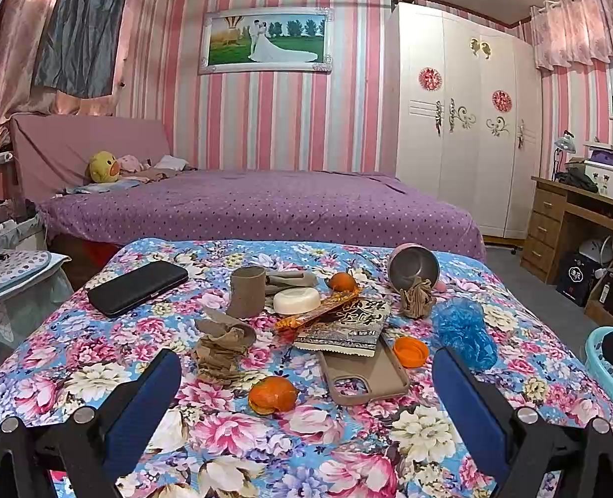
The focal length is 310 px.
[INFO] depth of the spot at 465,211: 1.2 m
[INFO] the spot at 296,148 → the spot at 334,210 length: 2.0 m
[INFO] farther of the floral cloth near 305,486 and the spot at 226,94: the spot at 226,94
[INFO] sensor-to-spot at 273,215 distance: 1.1 m
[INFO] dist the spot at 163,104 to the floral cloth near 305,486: 3.5 m
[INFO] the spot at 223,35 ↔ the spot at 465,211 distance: 2.9 m
